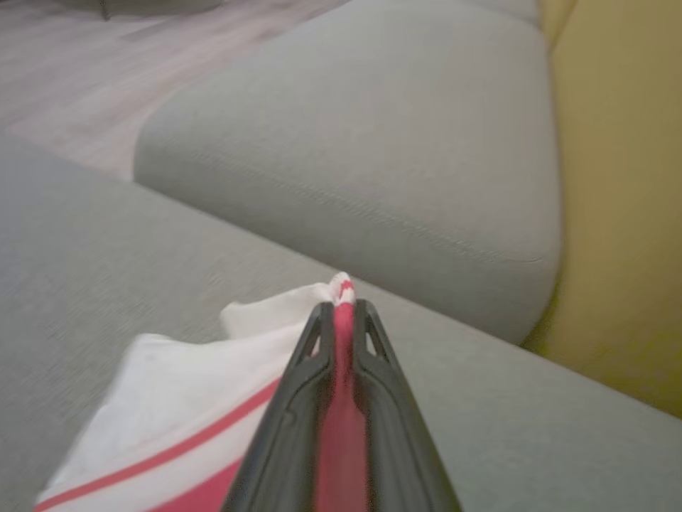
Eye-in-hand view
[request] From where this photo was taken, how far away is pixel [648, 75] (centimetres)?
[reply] Looks like 42.0 centimetres.
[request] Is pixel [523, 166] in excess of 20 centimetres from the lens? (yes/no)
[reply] yes
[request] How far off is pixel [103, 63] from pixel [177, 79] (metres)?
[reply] 0.295 metres or so.
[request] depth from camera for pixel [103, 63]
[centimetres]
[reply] The depth is 130.2 centimetres.
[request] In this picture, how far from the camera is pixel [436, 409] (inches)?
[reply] It's 7.9 inches away.
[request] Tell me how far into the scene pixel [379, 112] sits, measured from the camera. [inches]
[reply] That's 18.7 inches.
